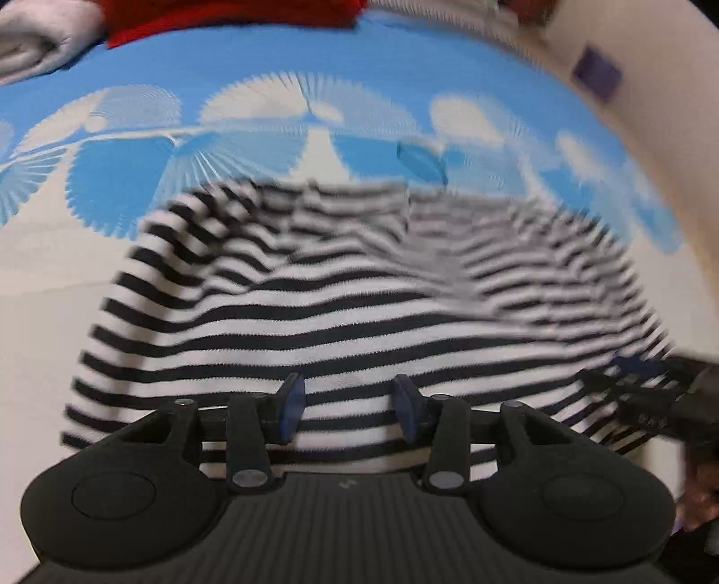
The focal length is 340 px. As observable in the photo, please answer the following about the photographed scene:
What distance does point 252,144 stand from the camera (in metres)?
0.29

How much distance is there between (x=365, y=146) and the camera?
322 mm

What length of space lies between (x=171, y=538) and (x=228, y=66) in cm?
54.0

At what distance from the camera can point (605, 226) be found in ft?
1.21

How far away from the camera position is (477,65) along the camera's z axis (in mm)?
582

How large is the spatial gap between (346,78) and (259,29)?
0.29 meters

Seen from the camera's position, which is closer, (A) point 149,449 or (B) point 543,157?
(A) point 149,449

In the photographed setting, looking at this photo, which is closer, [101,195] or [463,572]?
[463,572]

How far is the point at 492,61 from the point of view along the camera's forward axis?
2.092 ft

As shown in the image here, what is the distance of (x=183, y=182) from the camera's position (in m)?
0.25

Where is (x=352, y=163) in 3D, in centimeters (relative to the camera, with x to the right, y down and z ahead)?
(0.1, -13.3, 30.2)

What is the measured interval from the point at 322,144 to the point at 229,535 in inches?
13.01

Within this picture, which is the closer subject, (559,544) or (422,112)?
(559,544)

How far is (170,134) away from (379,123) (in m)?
0.24

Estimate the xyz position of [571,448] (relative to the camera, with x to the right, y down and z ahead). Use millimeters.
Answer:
(54, 36, 63)

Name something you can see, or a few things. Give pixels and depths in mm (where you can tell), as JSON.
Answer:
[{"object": "blue-and-white patterned bed cover", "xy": [279, 76], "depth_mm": 382}, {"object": "black-and-white striped garment", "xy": [341, 287]}, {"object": "red cloth", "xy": [234, 17]}, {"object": "white folded cloth", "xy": [40, 40]}]

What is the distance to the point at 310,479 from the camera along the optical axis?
0.06 meters

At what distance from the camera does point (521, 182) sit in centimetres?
35.9
